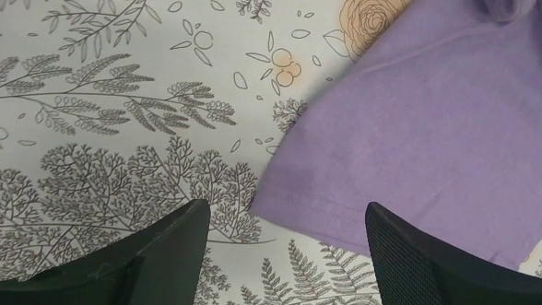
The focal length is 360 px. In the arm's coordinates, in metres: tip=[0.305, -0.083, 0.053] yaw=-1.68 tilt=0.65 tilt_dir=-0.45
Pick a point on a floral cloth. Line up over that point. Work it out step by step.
Floral cloth: at (162, 63)
Spot straight below the gripper: (266, 179)
Error right in the image ~ -0.047 m
Error up in the image ~ 0.058 m
Image right, in the arm's axes = (cos(yaw), sin(yaw)) = (cos(-1.68), sin(-1.68)) = (-0.109, -0.994)
Image up, in the arm's axes = (-sin(yaw), cos(yaw)) = (0.994, -0.109)
Move = error right * image right + error up * image up = -0.047 * (-0.109, -0.994) + 0.058 * (0.994, -0.109) = (0.063, 0.040) m
New position = tip + move = (0.305, -0.083) + (0.063, 0.040) = (0.368, -0.043) m
Length of the move = sqrt(0.063**2 + 0.040**2) = 0.075 m
Lined up before the move (within 0.02 m)? 0.075 >= 0.02, so no
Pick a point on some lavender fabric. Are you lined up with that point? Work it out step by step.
Lavender fabric: at (455, 125)
Spot straight below the gripper: (266, 179)
Error right in the image ~ 0.108 m
Error up in the image ~ 0.024 m
Image right, in the arm's axes = (cos(yaw), sin(yaw)) = (cos(-1.68), sin(-1.68)) = (-0.109, -0.994)
Image up, in the arm's axes = (-sin(yaw), cos(yaw)) = (0.994, -0.109)
Move = error right * image right + error up * image up = 0.108 * (-0.109, -0.994) + 0.024 * (0.994, -0.109) = (0.012, -0.110) m
New position = tip + move = (0.305, -0.083) + (0.012, -0.110) = (0.317, -0.193) m
Length of the move = sqrt(0.012**2 + (-0.110)**2) = 0.111 m
Lined up (within 0.02 m)? 0.111 >= 0.02, so no
